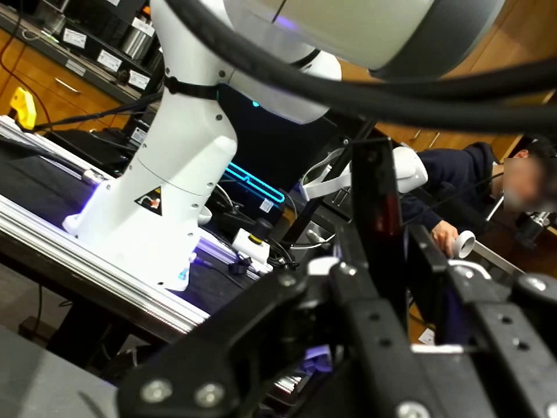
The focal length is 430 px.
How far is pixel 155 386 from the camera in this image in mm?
84

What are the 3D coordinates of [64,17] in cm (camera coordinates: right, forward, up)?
(-88.4, 183.0, 79.3)

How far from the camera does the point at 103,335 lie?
2.164 ft

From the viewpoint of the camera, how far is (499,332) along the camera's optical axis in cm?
9.2

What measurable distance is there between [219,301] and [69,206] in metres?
0.61

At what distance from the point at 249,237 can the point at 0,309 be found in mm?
1083

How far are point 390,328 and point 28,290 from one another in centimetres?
180.0

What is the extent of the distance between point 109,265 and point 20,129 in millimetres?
344

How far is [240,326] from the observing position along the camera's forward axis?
0.359ft

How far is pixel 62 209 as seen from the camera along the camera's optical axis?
24.60 inches

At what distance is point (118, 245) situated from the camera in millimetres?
544

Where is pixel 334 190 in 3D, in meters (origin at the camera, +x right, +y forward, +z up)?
(0.131, 0.987, 0.044)

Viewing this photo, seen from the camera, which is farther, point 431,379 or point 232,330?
point 232,330

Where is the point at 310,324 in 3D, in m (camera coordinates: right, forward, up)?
(0.007, 0.094, -0.026)

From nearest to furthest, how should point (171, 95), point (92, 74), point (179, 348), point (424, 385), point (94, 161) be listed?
point (424, 385) < point (179, 348) < point (171, 95) < point (94, 161) < point (92, 74)

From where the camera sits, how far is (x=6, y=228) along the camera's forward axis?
0.51m

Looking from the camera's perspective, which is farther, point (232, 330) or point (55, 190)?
point (55, 190)

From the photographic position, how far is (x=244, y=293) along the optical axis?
12.4 centimetres

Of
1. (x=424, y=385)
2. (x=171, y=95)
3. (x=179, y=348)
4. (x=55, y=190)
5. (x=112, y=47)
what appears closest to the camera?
(x=424, y=385)

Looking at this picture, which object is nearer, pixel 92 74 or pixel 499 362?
pixel 499 362

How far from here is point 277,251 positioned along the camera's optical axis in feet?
3.15

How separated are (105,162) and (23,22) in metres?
1.32

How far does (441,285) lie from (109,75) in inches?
74.78
